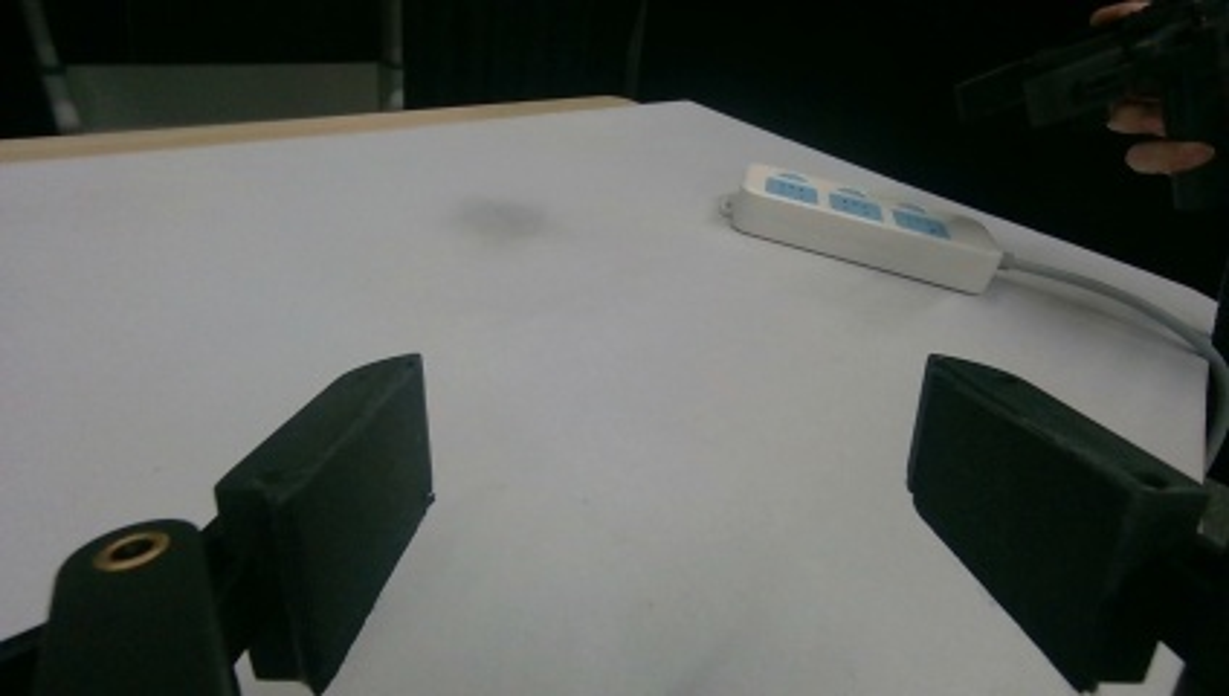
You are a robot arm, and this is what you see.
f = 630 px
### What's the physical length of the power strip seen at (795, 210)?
16.3 cm, roughly.

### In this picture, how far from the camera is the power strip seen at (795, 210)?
That's 39.1 cm.

